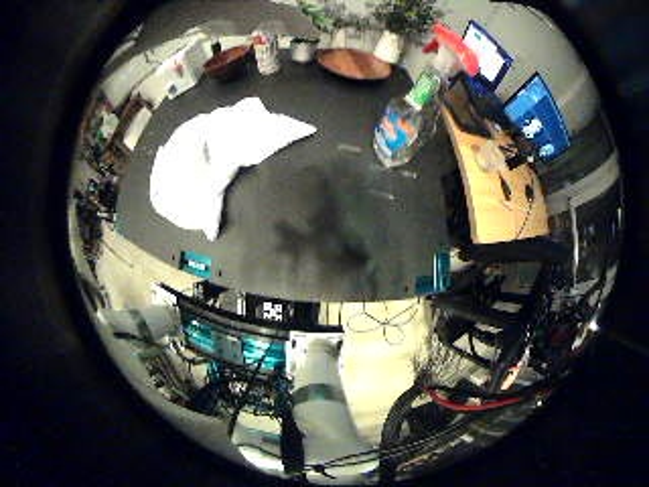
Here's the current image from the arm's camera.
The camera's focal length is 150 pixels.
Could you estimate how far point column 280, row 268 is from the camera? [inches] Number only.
9.8
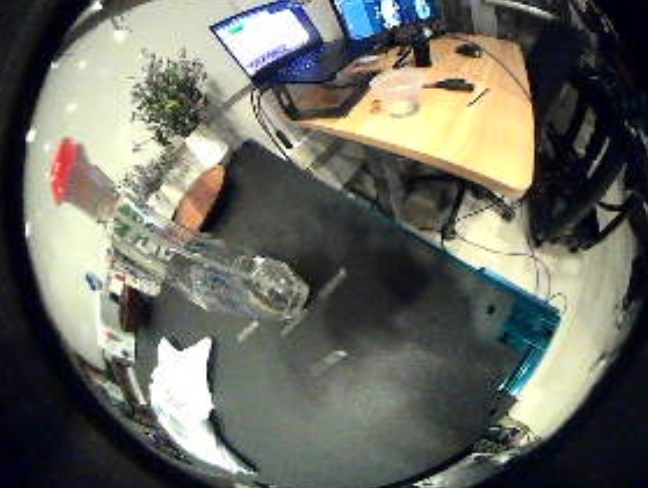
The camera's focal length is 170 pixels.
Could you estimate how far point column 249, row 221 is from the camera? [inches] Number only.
13.4
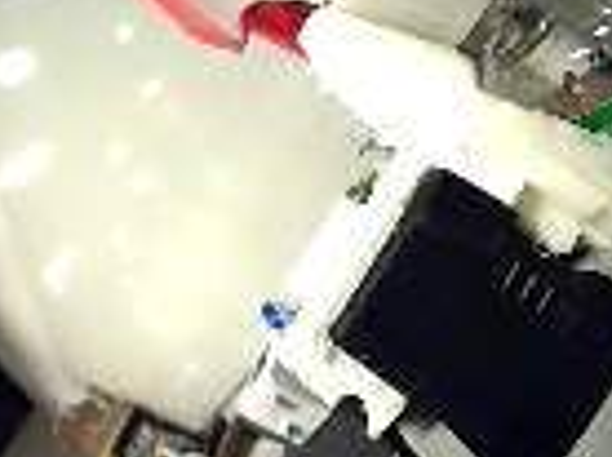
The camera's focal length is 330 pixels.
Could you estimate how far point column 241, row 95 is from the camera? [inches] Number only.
26.9
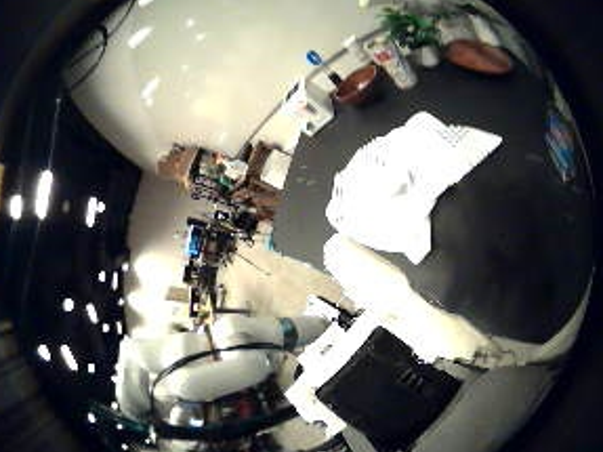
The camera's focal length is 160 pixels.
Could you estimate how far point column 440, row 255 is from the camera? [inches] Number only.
8.8
